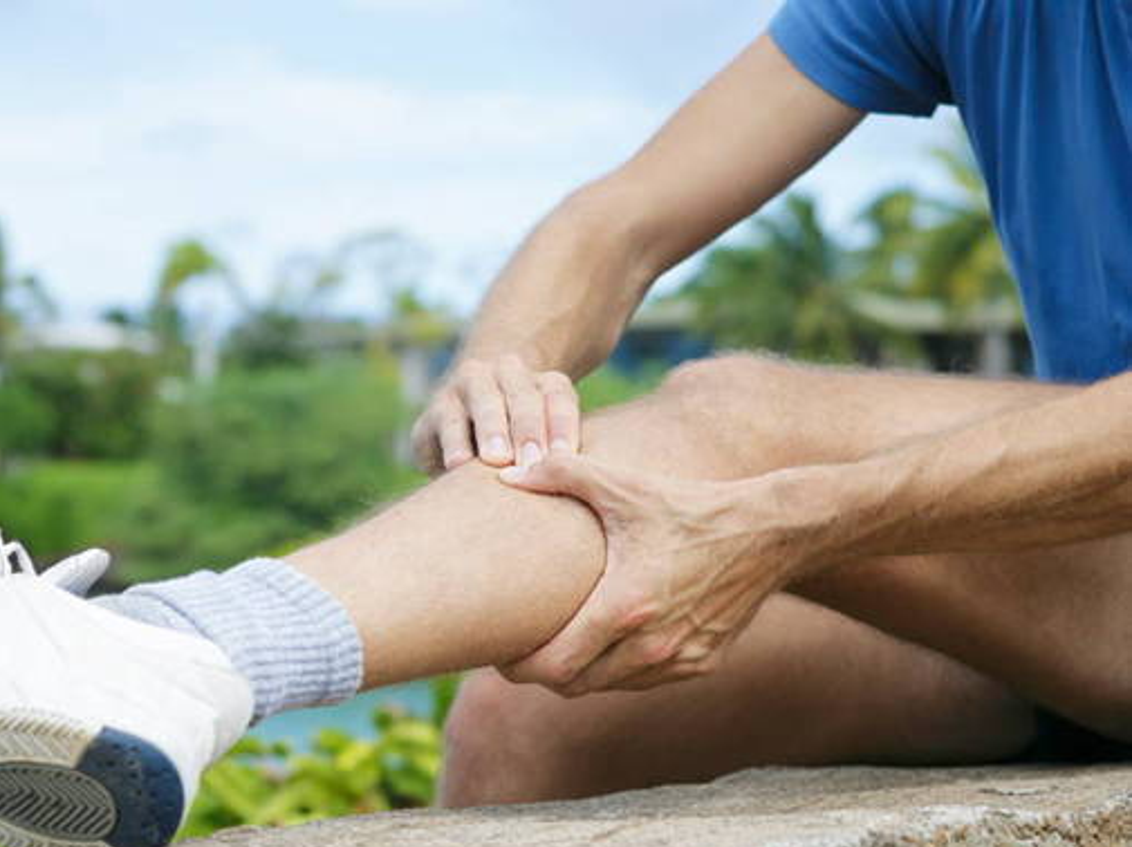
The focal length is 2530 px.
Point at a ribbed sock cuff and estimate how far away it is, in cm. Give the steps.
Location: (270, 630)
Edge pixels: (135, 585), (362, 682)
Size in pixels = √((362 − 135)² + (682 − 585)²) = 247 px
Actual size ≈ 14.0 cm
Depth = focal length × actual size / size in pixels = 2530 × 14.0 / 247 = 143.4 cm
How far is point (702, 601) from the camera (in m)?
1.53
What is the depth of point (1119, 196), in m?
1.75
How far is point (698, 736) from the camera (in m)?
1.80
